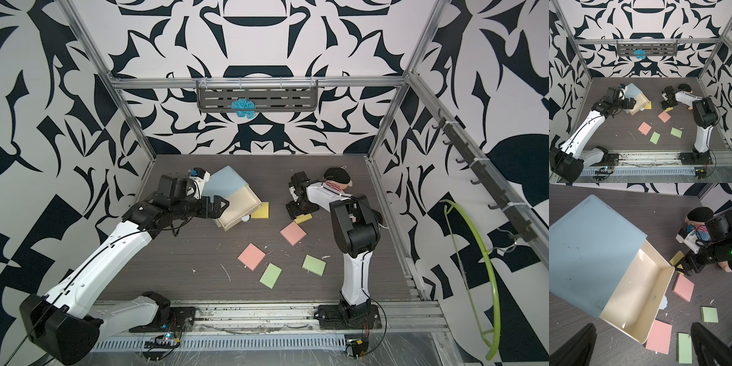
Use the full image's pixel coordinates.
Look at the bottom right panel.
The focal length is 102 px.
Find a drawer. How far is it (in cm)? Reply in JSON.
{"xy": [581, 246], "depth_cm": 15.8}
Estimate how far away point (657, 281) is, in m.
0.289
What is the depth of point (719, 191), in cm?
64.7
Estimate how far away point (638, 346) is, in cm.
29.5
